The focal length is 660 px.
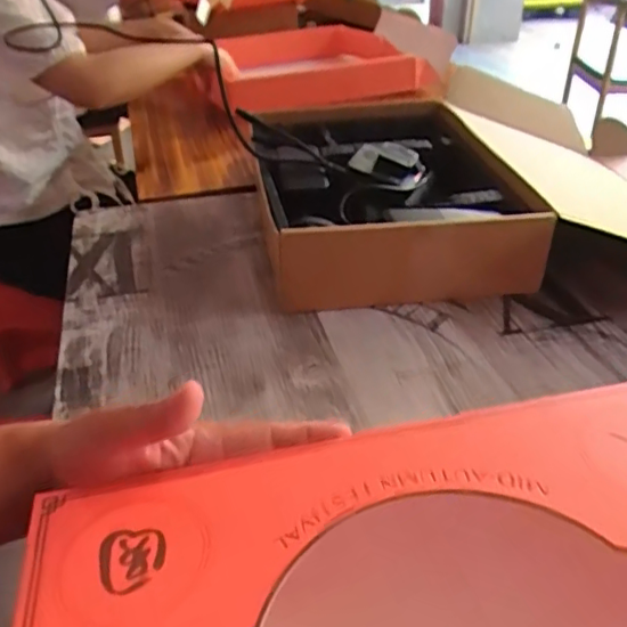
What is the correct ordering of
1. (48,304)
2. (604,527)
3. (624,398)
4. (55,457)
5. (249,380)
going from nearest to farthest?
(604,527) → (55,457) → (624,398) → (249,380) → (48,304)

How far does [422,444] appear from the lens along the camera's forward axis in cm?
35.1

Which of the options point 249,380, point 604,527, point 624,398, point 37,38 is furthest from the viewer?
point 37,38

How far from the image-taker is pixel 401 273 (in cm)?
61.3

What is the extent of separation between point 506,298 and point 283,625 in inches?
17.77

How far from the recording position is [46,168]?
1.203 metres

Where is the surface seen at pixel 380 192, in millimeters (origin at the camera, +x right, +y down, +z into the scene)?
(72, -130, 708)

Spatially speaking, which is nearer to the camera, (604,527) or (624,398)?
(604,527)

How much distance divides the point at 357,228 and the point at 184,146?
0.526 metres

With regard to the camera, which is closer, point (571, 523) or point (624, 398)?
point (571, 523)

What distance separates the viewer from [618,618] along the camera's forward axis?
275mm

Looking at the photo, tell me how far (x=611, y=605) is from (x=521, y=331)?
342 millimetres

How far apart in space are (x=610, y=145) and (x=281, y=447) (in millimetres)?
853

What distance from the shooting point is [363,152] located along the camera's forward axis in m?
0.768

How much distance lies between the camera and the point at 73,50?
1.045 m

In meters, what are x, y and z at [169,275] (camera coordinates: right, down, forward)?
(-0.153, -0.040, 0.698)

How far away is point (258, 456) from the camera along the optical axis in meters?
0.359

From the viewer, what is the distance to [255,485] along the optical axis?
34.1 centimetres

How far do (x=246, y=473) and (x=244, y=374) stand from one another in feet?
0.681

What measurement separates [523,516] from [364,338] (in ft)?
0.982

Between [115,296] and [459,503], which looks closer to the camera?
[459,503]

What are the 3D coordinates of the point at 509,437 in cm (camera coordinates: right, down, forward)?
(10.5, 6.6, 35.3)

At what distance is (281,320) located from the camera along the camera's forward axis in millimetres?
612
